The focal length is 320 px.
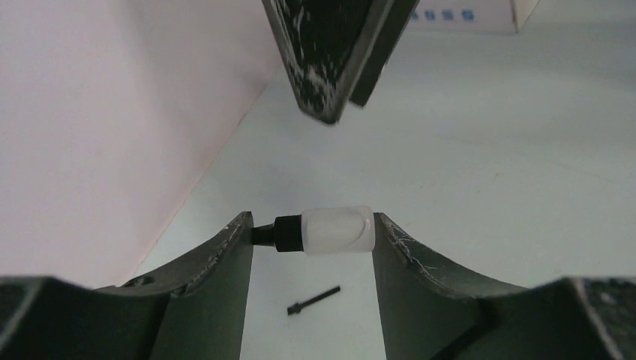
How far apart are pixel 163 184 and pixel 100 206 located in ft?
0.384

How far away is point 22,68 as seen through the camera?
0.480 m

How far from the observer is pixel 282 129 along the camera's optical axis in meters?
0.601

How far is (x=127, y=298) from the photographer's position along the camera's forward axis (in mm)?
46

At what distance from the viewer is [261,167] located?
0.585 m

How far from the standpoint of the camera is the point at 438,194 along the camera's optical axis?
1.213 feet

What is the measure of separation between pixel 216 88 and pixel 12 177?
368 mm

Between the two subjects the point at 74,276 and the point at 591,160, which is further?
the point at 74,276

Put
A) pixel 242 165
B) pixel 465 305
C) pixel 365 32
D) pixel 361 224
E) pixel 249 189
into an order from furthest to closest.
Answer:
pixel 242 165 → pixel 249 189 → pixel 361 224 → pixel 365 32 → pixel 465 305

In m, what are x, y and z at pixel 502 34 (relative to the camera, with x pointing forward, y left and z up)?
(0.419, -0.238, 0.192)

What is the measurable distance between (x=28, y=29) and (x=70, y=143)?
0.576ft

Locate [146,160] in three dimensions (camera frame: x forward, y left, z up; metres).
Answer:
(0.628, 0.340, 0.038)

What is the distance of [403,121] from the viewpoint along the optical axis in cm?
44.7

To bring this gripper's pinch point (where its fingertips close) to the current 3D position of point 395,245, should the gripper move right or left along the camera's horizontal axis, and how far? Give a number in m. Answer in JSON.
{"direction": "right", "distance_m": 0.026}

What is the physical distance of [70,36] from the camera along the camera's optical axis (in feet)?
1.638

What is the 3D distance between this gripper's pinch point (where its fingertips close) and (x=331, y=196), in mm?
310

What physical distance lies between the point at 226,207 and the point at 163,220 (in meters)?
0.195

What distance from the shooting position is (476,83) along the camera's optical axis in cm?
40.7

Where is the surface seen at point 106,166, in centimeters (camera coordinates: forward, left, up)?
(59.1, 39.5, 2.5)

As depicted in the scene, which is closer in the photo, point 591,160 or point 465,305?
point 465,305

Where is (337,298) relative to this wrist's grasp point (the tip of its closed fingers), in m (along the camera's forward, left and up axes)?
(0.232, -0.022, -0.121)

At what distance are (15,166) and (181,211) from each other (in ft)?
0.885

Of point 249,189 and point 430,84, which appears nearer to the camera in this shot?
point 430,84

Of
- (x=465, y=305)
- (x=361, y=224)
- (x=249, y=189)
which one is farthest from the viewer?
(x=249, y=189)

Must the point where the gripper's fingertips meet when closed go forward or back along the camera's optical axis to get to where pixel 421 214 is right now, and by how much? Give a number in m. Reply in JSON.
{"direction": "forward", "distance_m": 0.221}

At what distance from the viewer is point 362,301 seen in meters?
0.363

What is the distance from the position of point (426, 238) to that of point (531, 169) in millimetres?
126
